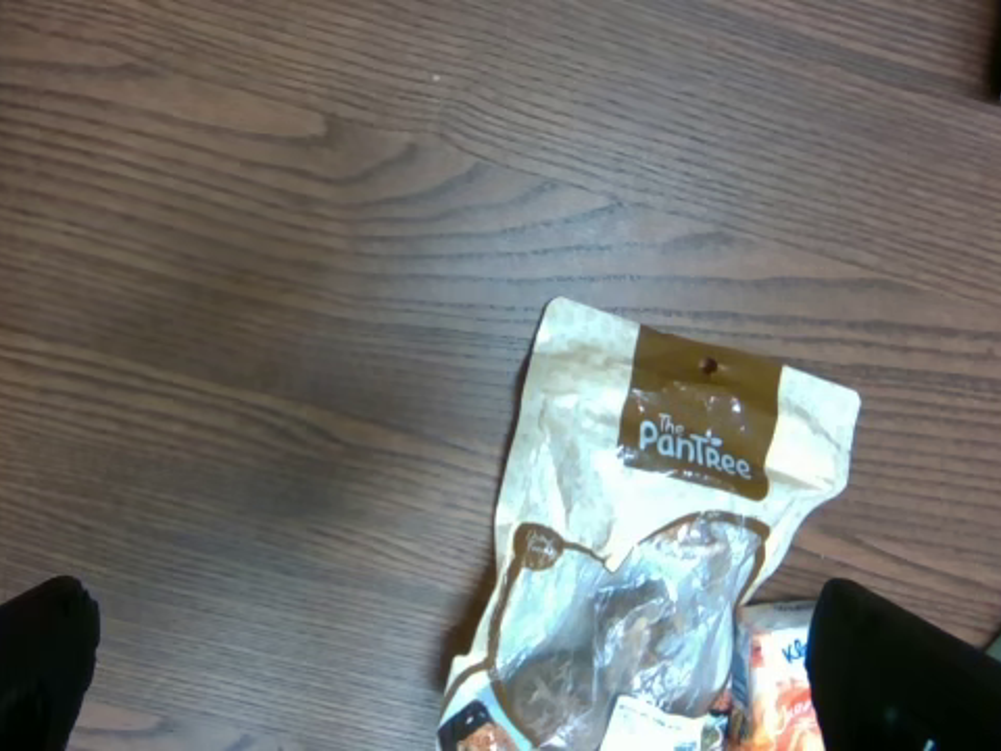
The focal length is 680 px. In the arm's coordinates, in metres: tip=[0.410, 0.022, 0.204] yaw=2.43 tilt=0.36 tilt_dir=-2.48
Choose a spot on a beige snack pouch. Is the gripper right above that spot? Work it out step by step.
Beige snack pouch: at (682, 445)
Spot straight below the gripper: (408, 405)
Gap right in the picture ~ 0.116 m
Gap up in the picture ~ -0.014 m
Picture right, in the arm's axes = (cos(yaw), sin(yaw)) = (cos(2.43), sin(2.43)) = (-0.757, 0.653)
Picture up, in the arm's axes = (-sin(yaw), cos(yaw)) = (-0.653, -0.757)
Move = gap right * picture right + gap up * picture up = 0.116 * (-0.757, 0.653) + (-0.014) * (-0.653, -0.757) = (-0.079, 0.086) m
Goal = tip + move = (0.410, 0.022) + (-0.079, 0.086) = (0.331, 0.108) m
Length of the move = sqrt((-0.079)**2 + 0.086**2) = 0.117 m
Lined up (within 0.02 m)? 0.117 >= 0.02, so no
